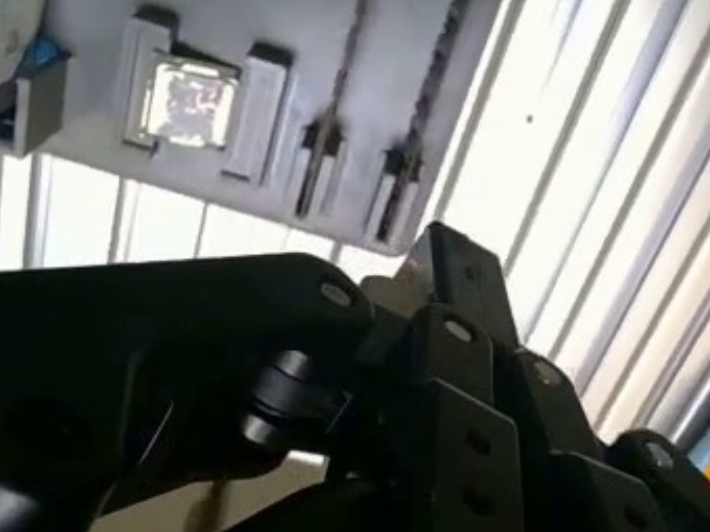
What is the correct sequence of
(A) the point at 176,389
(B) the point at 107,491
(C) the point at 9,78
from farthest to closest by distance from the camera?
1. (C) the point at 9,78
2. (A) the point at 176,389
3. (B) the point at 107,491

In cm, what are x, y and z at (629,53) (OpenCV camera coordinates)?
(11.3, -8.8, 33.5)

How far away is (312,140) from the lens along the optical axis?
1.139 feet

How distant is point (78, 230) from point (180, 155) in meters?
0.071

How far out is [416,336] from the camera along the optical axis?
11.3 cm

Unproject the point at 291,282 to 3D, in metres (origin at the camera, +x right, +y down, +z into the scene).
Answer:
(-0.008, 0.002, 0.112)

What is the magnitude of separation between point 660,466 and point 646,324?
0.995ft

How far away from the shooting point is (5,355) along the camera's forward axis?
7.9cm

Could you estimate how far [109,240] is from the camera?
0.399m

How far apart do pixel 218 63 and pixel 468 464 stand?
288 mm

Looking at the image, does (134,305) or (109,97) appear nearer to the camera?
(134,305)

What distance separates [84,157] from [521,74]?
192mm

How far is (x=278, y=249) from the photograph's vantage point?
396 millimetres

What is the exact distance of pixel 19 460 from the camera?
6.9 centimetres

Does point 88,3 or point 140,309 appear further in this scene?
point 88,3

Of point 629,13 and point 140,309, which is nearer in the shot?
point 140,309

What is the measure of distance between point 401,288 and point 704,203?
0.893 ft

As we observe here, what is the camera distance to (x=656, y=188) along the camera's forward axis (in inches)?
14.25

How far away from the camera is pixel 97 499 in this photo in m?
0.072

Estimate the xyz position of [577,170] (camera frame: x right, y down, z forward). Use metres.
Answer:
(0.099, -0.042, 0.361)

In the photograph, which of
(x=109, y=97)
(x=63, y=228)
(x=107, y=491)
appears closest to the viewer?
(x=107, y=491)

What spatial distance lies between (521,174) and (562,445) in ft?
0.893

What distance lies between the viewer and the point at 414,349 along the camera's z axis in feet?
0.361
